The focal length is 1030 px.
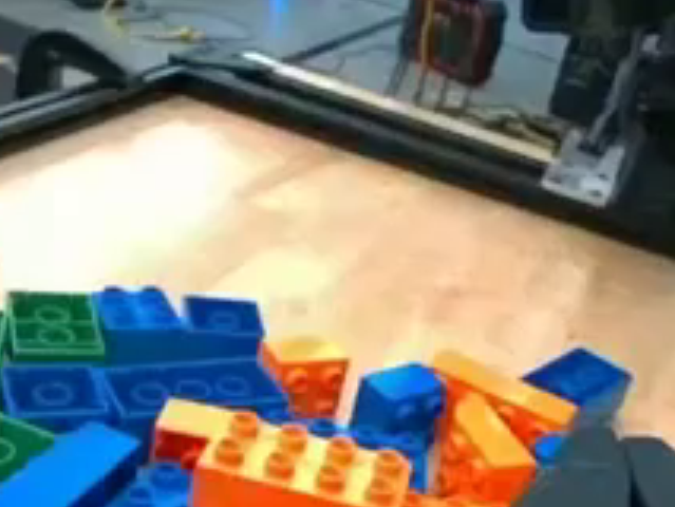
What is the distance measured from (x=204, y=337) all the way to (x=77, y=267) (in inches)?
4.67

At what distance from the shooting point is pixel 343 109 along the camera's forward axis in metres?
0.798

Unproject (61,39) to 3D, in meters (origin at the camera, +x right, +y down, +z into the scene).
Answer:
(-0.177, -0.140, 0.731)

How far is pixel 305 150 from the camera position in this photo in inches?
28.37

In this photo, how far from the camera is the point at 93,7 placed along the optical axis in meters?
3.816

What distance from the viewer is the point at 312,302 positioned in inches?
20.35

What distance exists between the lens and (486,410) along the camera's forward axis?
38.9 centimetres

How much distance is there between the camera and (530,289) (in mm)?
585

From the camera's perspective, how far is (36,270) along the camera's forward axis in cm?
49.0

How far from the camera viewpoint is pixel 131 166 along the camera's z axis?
2.061ft

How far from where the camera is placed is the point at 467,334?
20.40 inches

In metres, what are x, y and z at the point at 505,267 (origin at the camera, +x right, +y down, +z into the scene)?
(0.102, 0.009, 0.607)

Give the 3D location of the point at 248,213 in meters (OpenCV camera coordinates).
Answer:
(-0.047, -0.022, 0.601)
